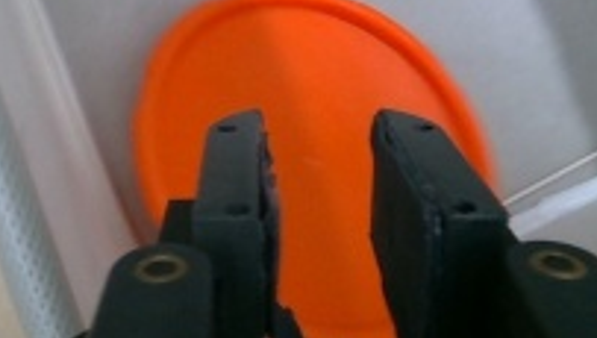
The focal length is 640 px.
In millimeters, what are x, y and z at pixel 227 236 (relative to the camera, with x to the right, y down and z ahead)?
(-8, 8, 77)

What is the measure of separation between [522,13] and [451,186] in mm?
244

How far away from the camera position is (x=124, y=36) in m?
0.26

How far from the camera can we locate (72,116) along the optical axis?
0.851 ft

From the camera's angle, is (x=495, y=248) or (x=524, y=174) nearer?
(x=495, y=248)

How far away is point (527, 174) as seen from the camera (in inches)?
11.93

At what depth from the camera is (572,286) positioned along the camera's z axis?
0.221 ft

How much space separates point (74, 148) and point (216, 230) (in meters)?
0.20

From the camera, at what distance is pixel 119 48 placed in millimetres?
259

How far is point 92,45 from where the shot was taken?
0.843 ft

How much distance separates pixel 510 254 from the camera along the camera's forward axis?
0.07 m

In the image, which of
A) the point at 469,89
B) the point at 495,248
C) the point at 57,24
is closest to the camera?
the point at 495,248

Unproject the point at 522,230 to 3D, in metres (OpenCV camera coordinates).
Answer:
(0.102, 0.028, 0.300)

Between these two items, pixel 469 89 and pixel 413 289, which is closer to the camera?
pixel 413 289

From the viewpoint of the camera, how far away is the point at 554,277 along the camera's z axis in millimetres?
69

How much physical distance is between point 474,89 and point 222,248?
240 mm

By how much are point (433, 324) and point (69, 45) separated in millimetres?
219

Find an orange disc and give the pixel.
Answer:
(307, 80)
